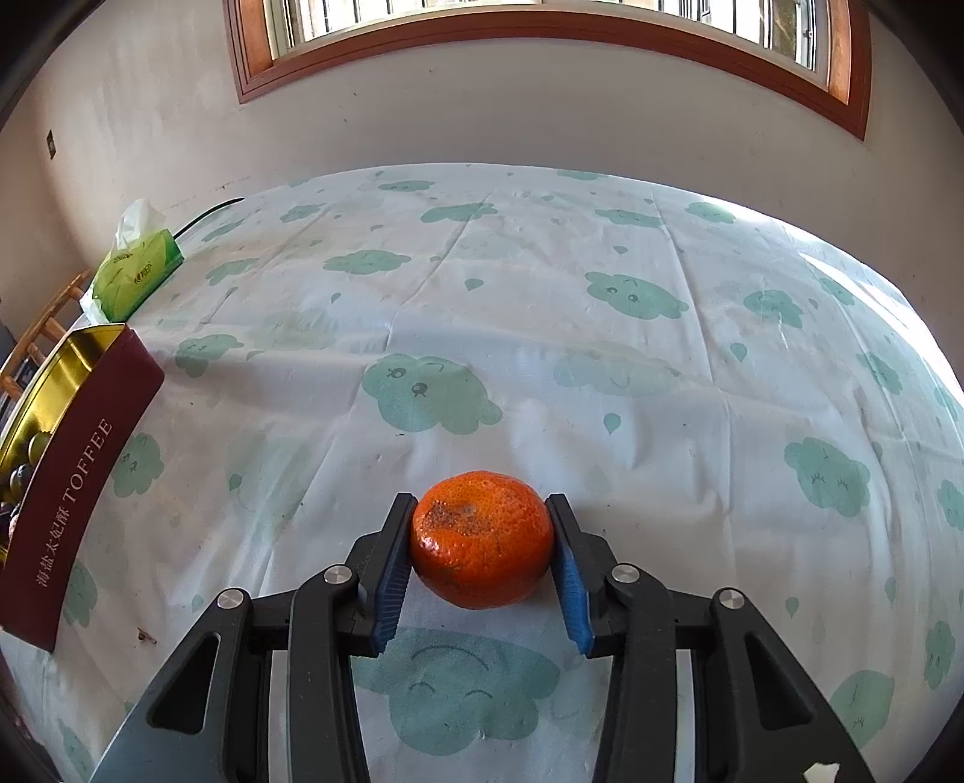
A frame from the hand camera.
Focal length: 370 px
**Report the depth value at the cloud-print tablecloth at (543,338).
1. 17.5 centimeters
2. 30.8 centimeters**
1

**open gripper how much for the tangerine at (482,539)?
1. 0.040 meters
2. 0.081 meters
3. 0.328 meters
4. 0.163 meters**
1

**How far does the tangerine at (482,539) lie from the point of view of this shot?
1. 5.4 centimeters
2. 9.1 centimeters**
2

